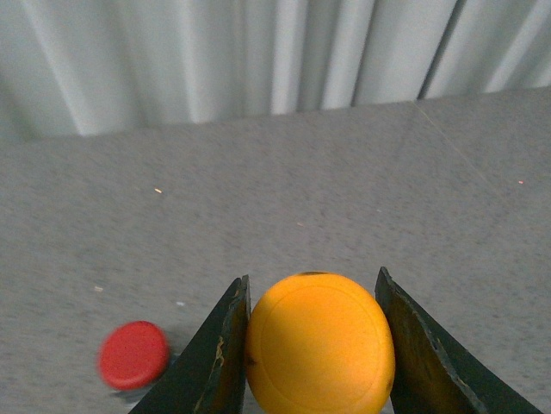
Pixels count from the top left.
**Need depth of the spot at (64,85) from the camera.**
38.5 cm

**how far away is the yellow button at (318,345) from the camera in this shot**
7.9 cm

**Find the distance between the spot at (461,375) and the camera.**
6.4 cm

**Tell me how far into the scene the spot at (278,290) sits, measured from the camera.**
8.6 cm

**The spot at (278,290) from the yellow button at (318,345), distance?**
1.6 cm

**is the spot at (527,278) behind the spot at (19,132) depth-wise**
no

